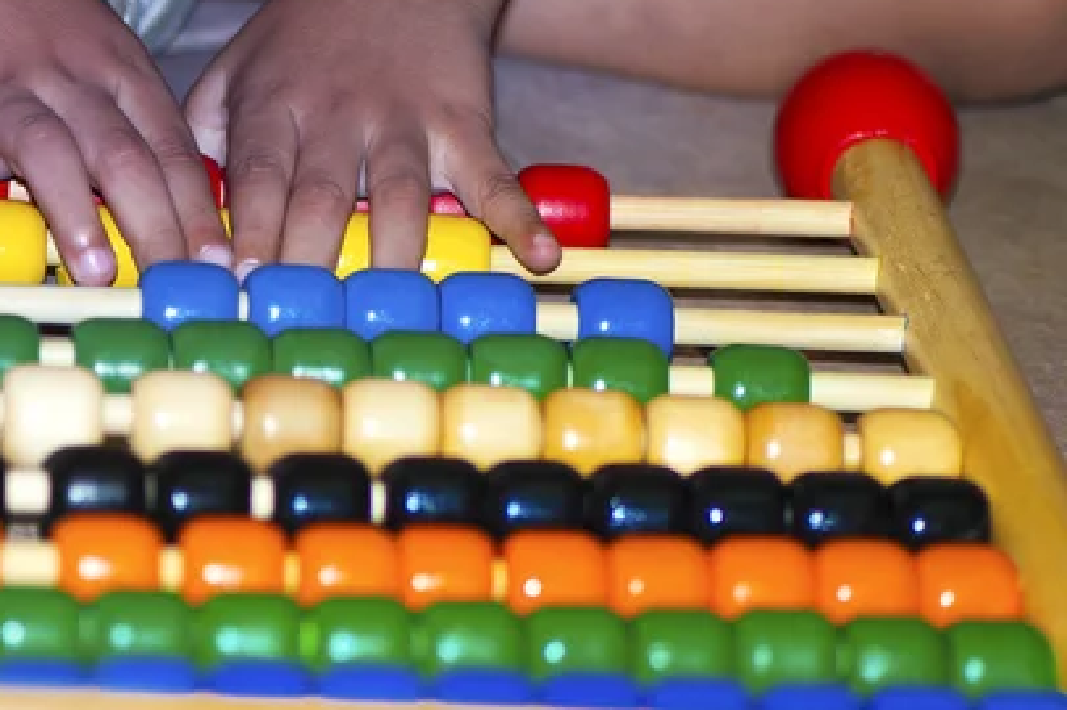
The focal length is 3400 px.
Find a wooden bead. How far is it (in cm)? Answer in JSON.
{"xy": [908, 445], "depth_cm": 71.1}
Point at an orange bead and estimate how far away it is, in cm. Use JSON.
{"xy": [968, 585], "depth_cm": 67.1}
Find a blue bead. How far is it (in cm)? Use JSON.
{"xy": [258, 679], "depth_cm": 62.8}
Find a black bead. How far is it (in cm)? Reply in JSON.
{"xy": [319, 490], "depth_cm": 66.7}
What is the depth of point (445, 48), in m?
0.824
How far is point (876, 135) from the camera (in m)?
0.829
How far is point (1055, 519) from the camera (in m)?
0.686
